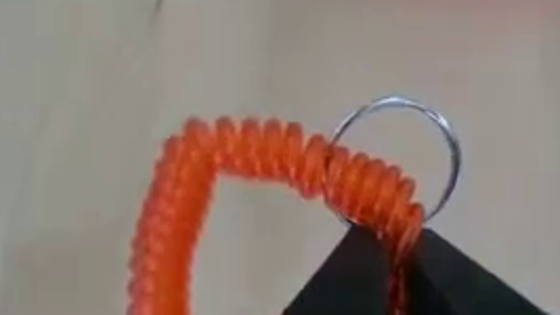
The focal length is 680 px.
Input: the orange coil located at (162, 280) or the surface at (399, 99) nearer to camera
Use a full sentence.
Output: The orange coil located at (162, 280) and the surface at (399, 99) differ in depth, and the closer of them is the orange coil located at (162, 280).
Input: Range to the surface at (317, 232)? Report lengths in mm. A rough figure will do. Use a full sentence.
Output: Seen from the camera, the surface at (317, 232) lies at a depth of 281 millimetres.
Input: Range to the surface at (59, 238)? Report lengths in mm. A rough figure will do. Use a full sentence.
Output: Looking through the camera, the surface at (59, 238) is about 270 millimetres away.
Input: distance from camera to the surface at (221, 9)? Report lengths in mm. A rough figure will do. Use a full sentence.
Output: In this image, the depth of the surface at (221, 9) is roughly 325 millimetres.
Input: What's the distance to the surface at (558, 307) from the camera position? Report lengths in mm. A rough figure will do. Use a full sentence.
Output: As far as I can tell, the surface at (558, 307) is 276 millimetres from the camera.
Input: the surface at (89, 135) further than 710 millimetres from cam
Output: No
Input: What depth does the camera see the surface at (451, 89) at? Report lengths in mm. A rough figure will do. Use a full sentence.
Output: The surface at (451, 89) sits 319 millimetres from the camera.
